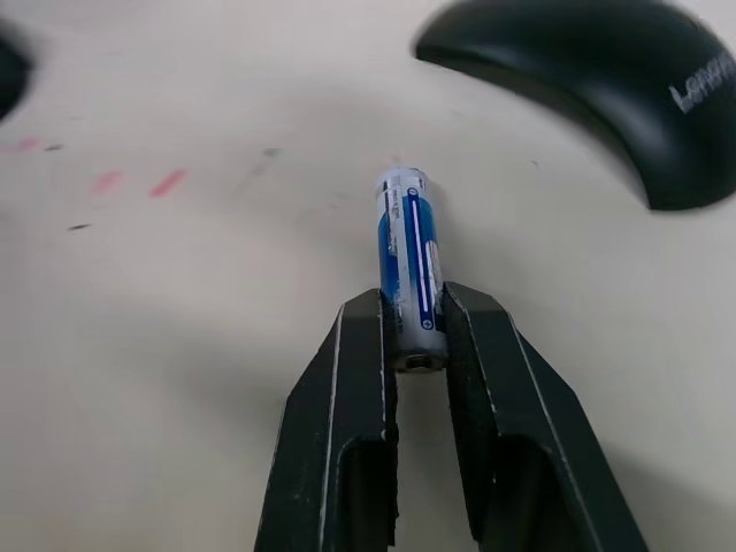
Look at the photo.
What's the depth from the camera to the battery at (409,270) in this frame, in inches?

about 3.8 in

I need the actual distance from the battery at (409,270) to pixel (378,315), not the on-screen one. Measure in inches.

about 0.7 in

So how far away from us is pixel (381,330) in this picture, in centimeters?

about 7.8 cm

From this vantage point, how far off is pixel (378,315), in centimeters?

about 8.3 cm

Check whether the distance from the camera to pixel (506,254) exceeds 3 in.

yes

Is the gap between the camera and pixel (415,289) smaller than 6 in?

yes

